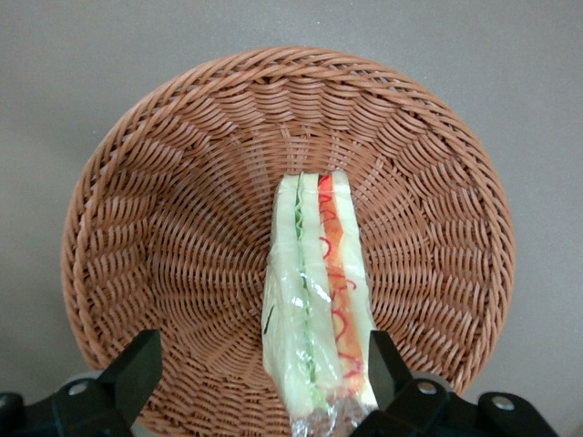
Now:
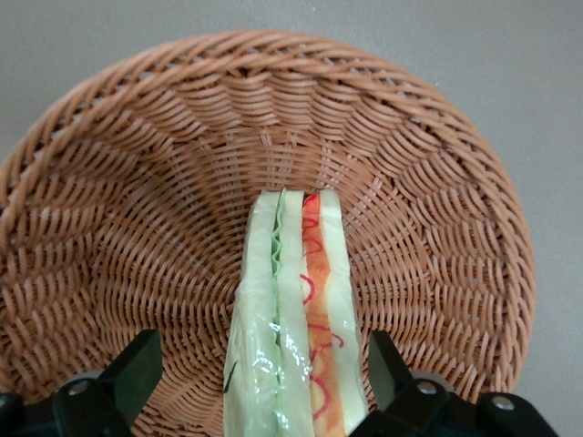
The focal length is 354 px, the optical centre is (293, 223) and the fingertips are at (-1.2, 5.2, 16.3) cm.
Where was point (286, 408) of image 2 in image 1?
[314, 329]
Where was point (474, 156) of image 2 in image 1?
[455, 134]
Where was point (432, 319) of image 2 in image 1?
[433, 277]
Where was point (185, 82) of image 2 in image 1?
[221, 91]
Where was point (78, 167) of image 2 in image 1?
[139, 164]
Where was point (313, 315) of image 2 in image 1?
[331, 266]
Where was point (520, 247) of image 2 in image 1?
[498, 207]
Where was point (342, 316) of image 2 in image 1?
[354, 266]
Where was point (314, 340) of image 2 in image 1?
[333, 284]
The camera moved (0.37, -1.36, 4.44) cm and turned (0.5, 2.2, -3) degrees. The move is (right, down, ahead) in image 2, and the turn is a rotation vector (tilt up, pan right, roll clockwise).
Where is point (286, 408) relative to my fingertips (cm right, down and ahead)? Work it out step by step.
Same point in image 1: (314, 329)
Lens distortion: small
Corrected for the turn = (314, 329) rotated by (-0.5, -2.2, 3) degrees = (295, 333)
Shift in y = 333 - 408 = -75 px
Pixels from centre = 333 - 223 = 110 px
Depth = (focal length * move down - pixels from centre * move ahead) / shift = (354 * (-1.36) - 110 * 4.44) / (-75) = (-481.44 - 488.4) / (-75) = -969.84 / (-75) = 12.9 cm
Right of the camera = (x - centre x) * depth / focal length = (286 - 293) * 12.9 / 354 = -0.3 cm
Down from the camera = (y - centre y) * depth / focal length = (408 - 223) * 12.9 / 354 = 6.7 cm
Offset = (right, down, depth) - fingertips = (-0.3, 6.7, 12.9) - (-1.2, 5.2, 16.3) = (0.9, 1.5, -3.4) cm
Would the fingertips close on that exact spot? maybe
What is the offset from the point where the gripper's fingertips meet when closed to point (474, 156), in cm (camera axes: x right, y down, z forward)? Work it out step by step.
Same point in image 1: (455, 134)
Lens distortion: small
Corrected for the turn = (455, 134) rotated by (-0.5, -2.2, 3) degrees = (443, 147)
Shift in x = 443 - 474 = -31 px
Pixels from centre = 443 - 293 = 150 px
Depth = (focal length * move right - pixels from centre * move ahead) / shift = (354 * 0.37 - 150 * 4.44) / (-31) = (130.98 - 666) / (-31) = -535.02 / (-31) = 17.3 cm
Right of the camera = (x - centre x) * depth / focal length = (474 - 293) * 17.3 / 354 = 8.8 cm
Down from the camera = (y - centre y) * depth / focal length = (156 - 223) * 17.3 / 354 = -3.3 cm
Offset = (right, down, depth) - fingertips = (8.8, -3.3, 17.3) - (-1.2, 5.2, 16.3) = (10.0, -8.5, 1.0) cm
Would the fingertips close on that exact spot? no
